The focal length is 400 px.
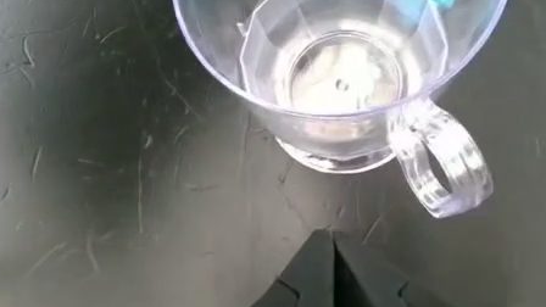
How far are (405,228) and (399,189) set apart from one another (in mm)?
16

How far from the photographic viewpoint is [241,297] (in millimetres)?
157

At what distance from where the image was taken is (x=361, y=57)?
15.9 cm

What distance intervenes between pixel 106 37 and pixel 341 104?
0.119 metres

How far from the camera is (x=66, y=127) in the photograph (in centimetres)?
18.9

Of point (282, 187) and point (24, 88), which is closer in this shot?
point (282, 187)

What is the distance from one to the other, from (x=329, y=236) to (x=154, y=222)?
0.319 ft

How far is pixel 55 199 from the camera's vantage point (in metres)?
0.182

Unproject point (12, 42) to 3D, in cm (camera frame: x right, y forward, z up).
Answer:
(-12.9, 20.6, 5.5)

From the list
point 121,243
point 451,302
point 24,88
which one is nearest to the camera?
point 451,302

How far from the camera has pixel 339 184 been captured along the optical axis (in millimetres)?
160

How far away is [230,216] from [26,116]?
0.113 meters

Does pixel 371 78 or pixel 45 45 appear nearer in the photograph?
pixel 371 78

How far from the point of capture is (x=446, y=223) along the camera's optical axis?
0.147 metres

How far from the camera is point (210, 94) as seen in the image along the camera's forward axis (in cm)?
17.9

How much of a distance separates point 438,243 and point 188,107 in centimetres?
12.0

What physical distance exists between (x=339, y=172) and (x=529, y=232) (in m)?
0.075

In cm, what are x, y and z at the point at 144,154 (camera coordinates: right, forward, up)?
(-5.7, 17.9, -0.1)

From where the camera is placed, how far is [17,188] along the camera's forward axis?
187mm

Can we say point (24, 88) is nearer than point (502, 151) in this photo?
No

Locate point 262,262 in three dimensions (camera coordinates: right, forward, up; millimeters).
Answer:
(-4, 158, -44)

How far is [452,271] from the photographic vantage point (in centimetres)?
14.3

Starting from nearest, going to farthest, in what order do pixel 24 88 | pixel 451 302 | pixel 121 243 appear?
pixel 451 302 → pixel 121 243 → pixel 24 88
